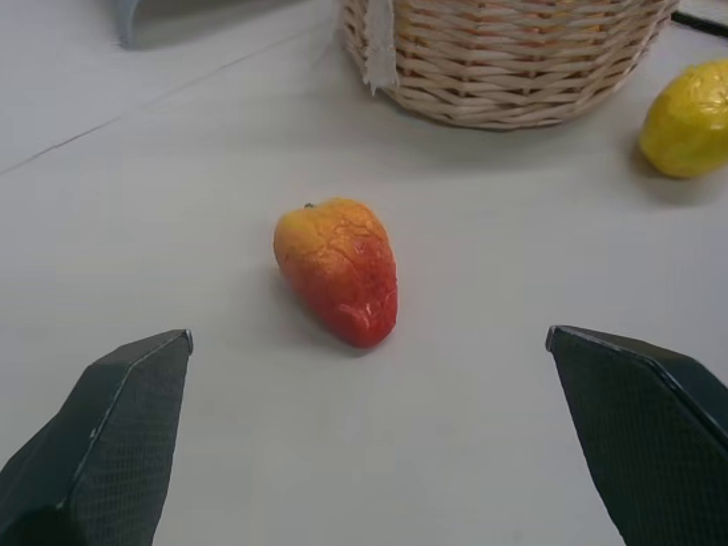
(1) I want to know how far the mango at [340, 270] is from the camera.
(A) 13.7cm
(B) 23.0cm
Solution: B
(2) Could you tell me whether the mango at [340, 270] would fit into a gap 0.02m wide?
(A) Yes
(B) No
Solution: B
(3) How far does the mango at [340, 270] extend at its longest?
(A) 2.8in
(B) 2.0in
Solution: A
